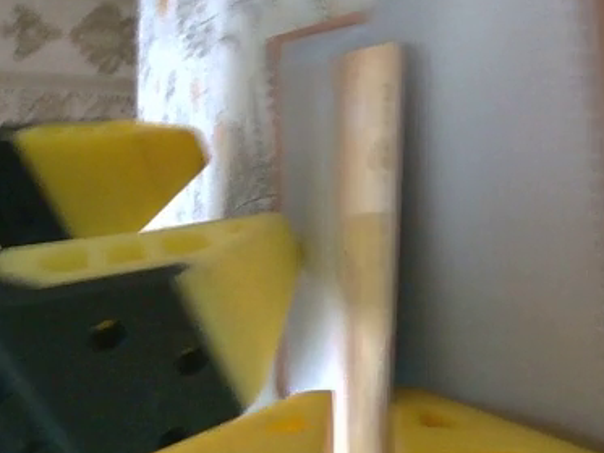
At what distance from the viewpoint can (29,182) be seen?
0.725ft

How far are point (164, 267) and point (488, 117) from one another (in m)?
0.067

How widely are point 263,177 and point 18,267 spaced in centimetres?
10.3

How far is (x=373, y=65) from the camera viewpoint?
10.9 cm

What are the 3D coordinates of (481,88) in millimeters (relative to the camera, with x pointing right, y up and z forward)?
(27, 21, 93)

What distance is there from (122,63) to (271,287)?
1.799 ft

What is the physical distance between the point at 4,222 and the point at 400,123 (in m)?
0.164

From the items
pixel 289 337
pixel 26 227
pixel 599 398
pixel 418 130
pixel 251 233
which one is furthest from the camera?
pixel 26 227

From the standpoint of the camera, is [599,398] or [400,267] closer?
[599,398]

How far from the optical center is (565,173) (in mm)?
77

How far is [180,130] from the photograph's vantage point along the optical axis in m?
0.235

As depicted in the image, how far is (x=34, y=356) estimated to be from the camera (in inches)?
4.55

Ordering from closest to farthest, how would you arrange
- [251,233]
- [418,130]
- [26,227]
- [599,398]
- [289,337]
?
[599,398] → [418,130] → [251,233] → [289,337] → [26,227]

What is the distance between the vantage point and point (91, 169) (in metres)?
0.227

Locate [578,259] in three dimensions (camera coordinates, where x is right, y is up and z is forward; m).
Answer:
(0.034, -0.004, 0.077)

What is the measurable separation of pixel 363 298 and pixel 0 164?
158 mm

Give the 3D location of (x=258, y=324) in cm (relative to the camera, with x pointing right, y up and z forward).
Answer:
(-0.9, -2.0, 13.6)

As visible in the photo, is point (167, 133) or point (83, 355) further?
point (167, 133)

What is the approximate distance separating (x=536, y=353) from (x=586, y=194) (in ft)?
0.077

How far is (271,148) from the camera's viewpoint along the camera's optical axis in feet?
0.681

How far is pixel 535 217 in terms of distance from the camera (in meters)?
0.083

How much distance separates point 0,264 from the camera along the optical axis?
0.415 feet

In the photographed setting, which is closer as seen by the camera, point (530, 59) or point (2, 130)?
point (530, 59)
